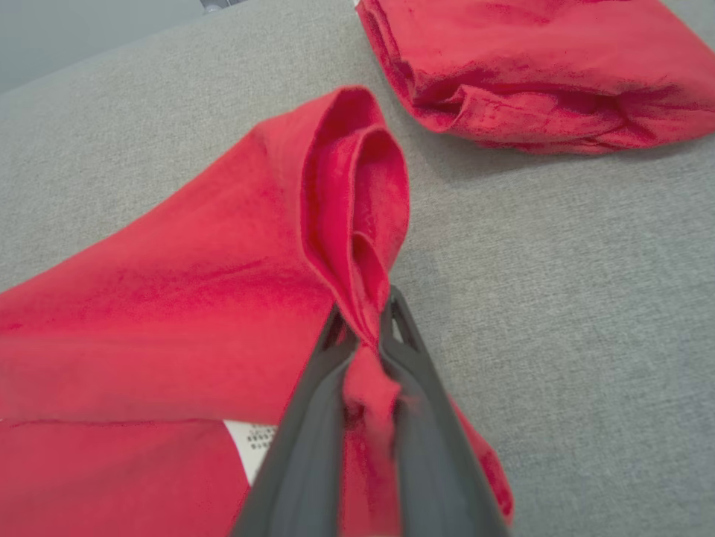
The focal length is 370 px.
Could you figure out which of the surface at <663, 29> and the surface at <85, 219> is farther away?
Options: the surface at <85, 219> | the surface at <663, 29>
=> the surface at <85, 219>
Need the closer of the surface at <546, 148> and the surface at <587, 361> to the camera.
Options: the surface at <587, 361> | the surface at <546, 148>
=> the surface at <587, 361>
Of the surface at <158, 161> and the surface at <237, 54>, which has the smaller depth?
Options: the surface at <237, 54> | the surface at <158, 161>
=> the surface at <158, 161>
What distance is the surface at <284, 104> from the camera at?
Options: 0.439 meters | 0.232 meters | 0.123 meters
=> 0.232 meters
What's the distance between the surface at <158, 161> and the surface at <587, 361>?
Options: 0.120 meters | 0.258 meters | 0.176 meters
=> 0.258 meters
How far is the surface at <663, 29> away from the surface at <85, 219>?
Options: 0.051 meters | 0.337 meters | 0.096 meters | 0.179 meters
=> 0.337 meters
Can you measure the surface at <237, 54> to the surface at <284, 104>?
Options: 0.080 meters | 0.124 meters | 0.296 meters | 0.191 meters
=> 0.080 meters
